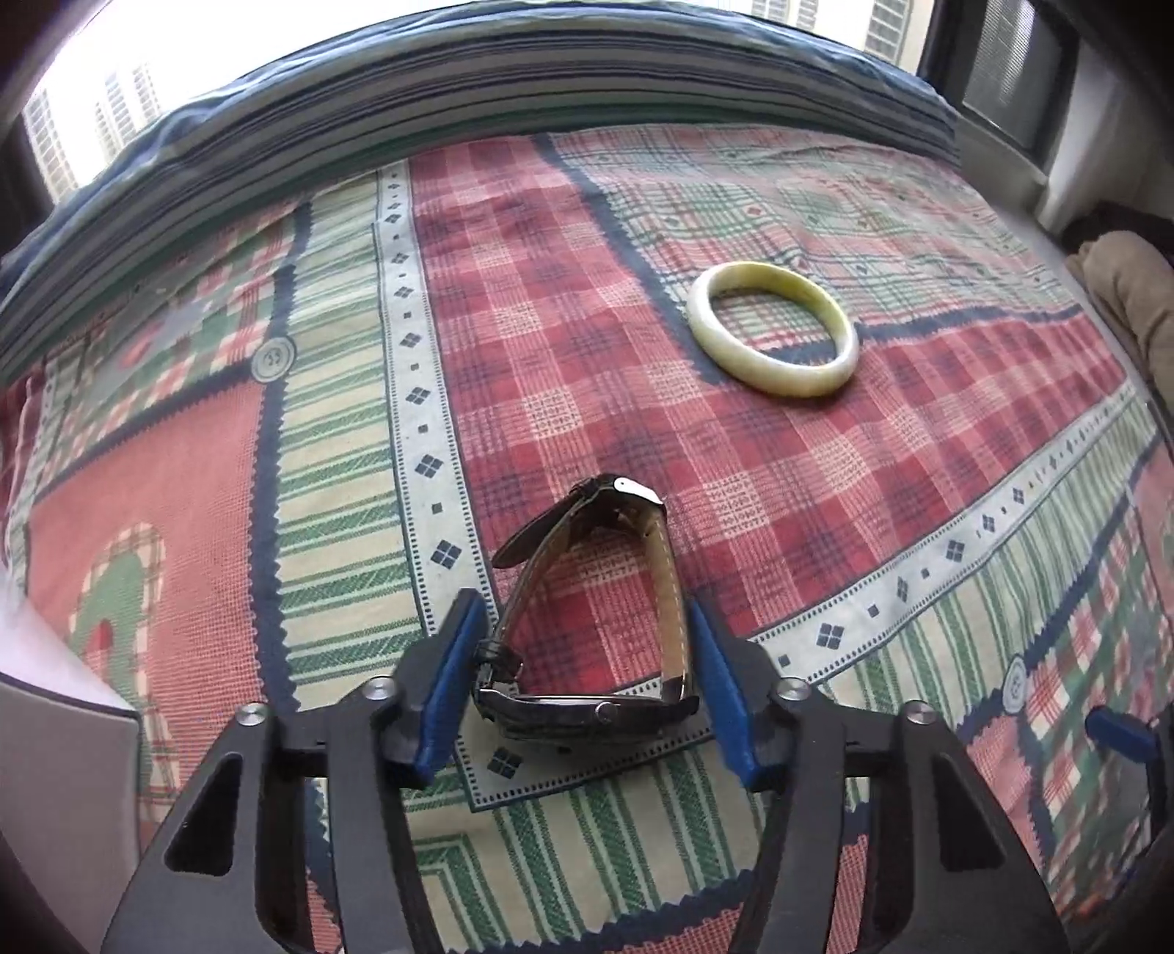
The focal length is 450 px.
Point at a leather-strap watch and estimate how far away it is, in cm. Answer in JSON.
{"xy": [613, 501], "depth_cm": 12.5}
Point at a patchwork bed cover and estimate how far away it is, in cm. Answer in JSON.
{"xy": [258, 478], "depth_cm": 14.1}
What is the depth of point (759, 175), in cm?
25.2
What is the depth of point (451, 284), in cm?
18.7
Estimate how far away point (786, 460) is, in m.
0.146
